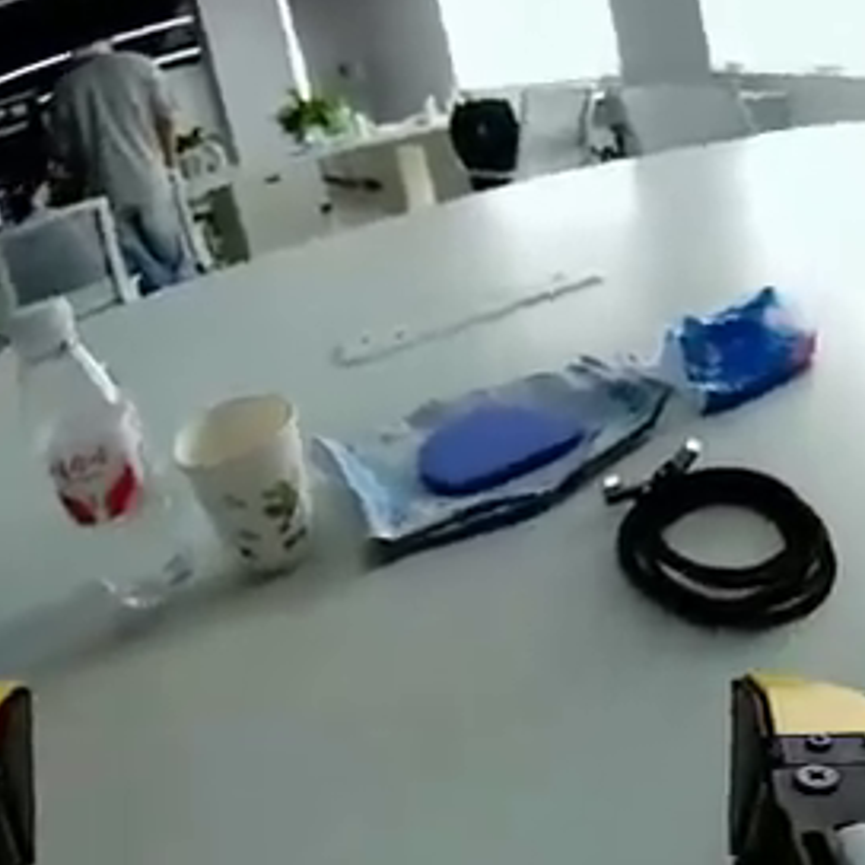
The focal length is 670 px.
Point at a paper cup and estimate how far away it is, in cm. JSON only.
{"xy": [243, 465], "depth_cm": 33.1}
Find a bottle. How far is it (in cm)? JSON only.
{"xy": [87, 437], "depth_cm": 31.6}
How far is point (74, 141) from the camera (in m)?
2.430
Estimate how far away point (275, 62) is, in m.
5.297
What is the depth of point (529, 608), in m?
0.301
